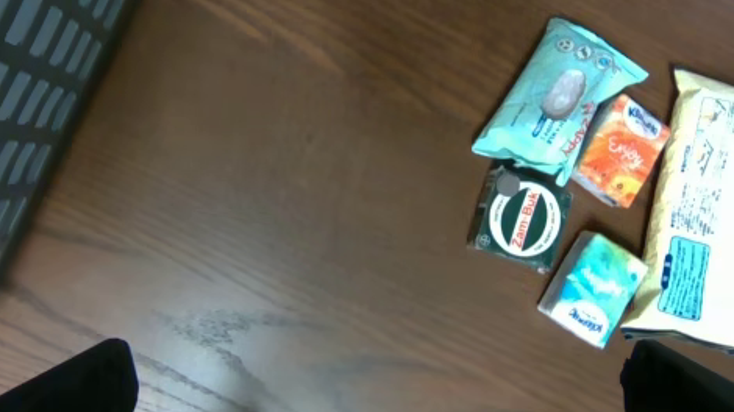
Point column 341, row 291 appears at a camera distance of 39.0 cm.
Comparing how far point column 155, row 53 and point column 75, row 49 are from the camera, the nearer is point column 75, row 49.
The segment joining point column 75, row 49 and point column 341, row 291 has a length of 23.6 cm.
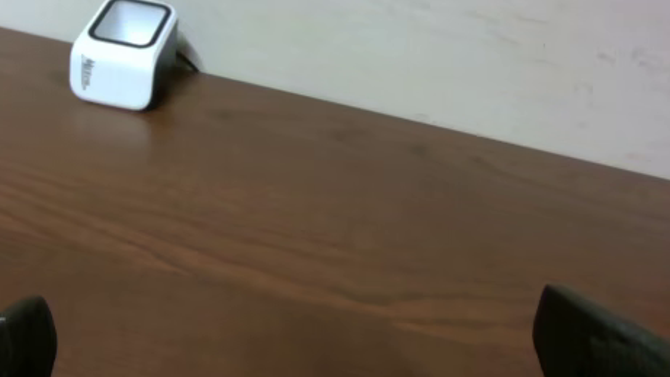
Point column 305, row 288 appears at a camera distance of 33.6 cm.
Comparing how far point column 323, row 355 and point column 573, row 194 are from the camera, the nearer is point column 323, row 355.
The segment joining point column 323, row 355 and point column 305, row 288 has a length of 5.4 cm.
